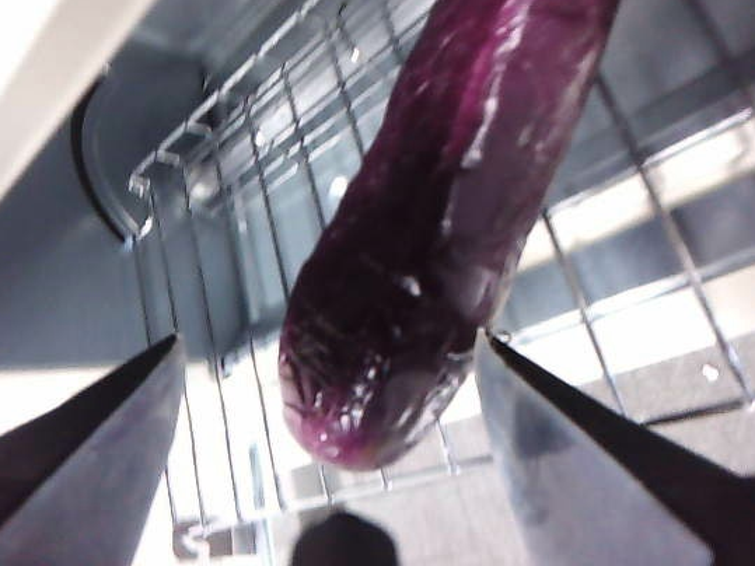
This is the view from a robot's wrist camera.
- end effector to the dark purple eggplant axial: 1.1 cm
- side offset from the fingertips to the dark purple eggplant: 2.7 cm right
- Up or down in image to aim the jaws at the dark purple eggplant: Up
